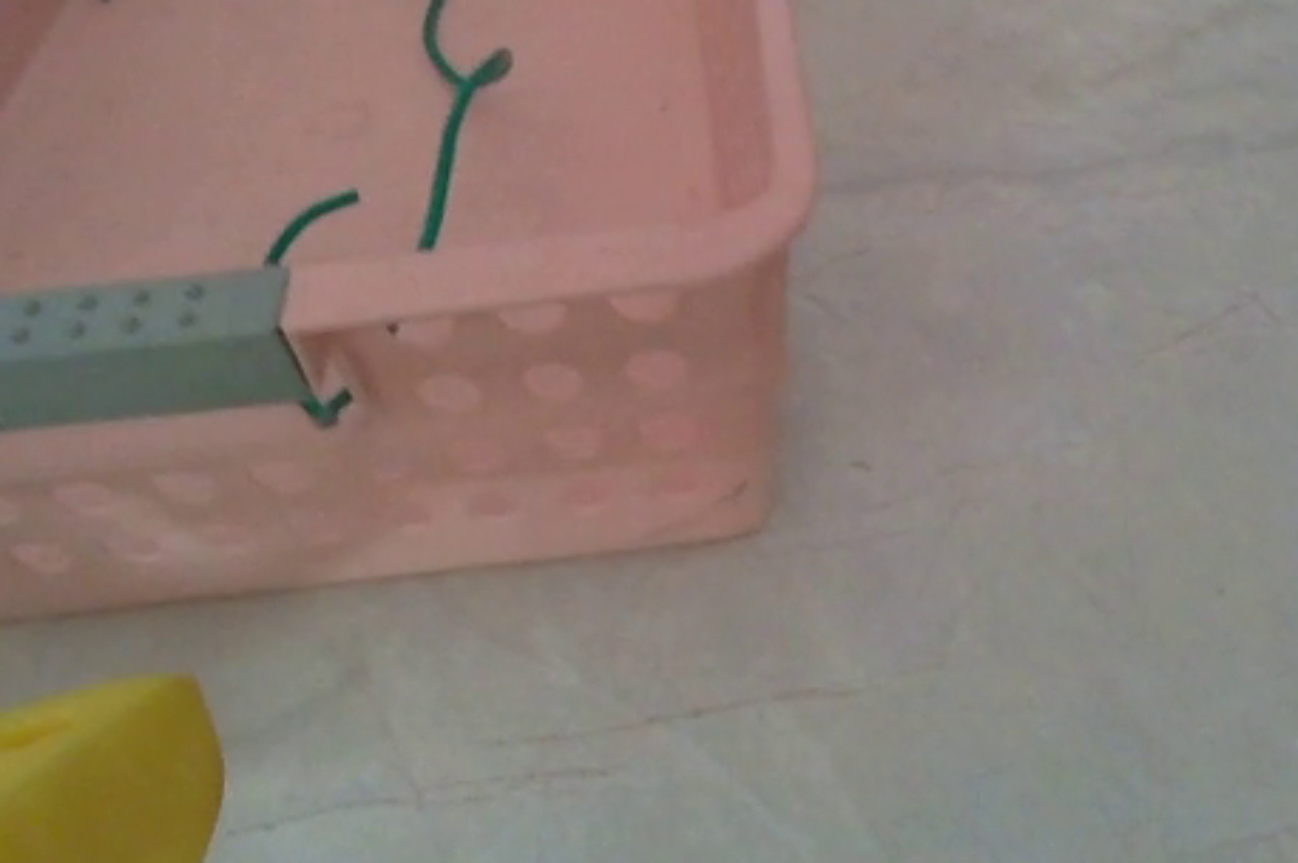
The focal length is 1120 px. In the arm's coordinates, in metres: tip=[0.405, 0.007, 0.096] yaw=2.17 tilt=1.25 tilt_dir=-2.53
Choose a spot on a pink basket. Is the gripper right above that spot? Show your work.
Pink basket: pixel (566, 447)
Where the gripper would land: below the picture
Gap right in the picture: about -0.030 m
Gap up in the picture: about 0.062 m
Picture right, in the arm's axes = (cos(yaw), sin(yaw)) = (cos(2.17), sin(2.17)) = (-0.564, 0.826)
Picture up, in the arm's axes = (-sin(yaw), cos(yaw)) = (-0.826, -0.564)
Move = gap right * picture right + gap up * picture up = -0.030 * (-0.564, 0.826) + 0.062 * (-0.826, -0.564) = (-0.034, -0.060) m
Goal = tip + move = (0.405, 0.007) + (-0.034, -0.060) = (0.371, -0.053) m
Distance to move = sqrt((-0.034)^2 + (-0.060)^2) = 0.069 m
Lined up (within 0.02 m)? 0.069 >= 0.02, so no
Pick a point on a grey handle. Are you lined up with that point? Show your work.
Grey handle: pixel (75, 347)
Where the gripper would land: below the picture
Gap right in the picture: about -0.079 m
Gap up in the picture: about 0.046 m
Picture right, in the arm's axes = (cos(yaw), sin(yaw)) = (cos(2.17), sin(2.17)) = (-0.564, 0.826)
Picture up, in the arm's axes = (-sin(yaw), cos(yaw)) = (-0.826, -0.564)
Move = gap right * picture right + gap up * picture up = -0.079 * (-0.564, 0.826) + 0.046 * (-0.826, -0.564) = (0.007, -0.091) m
Goal = tip + move = (0.405, 0.007) + (0.007, -0.091) = (0.412, -0.084) m
Distance to move = sqrt(0.007^2 + (-0.091)^2) = 0.091 m
Lined up (within 0.02 m)? 0.091 >= 0.02, so no
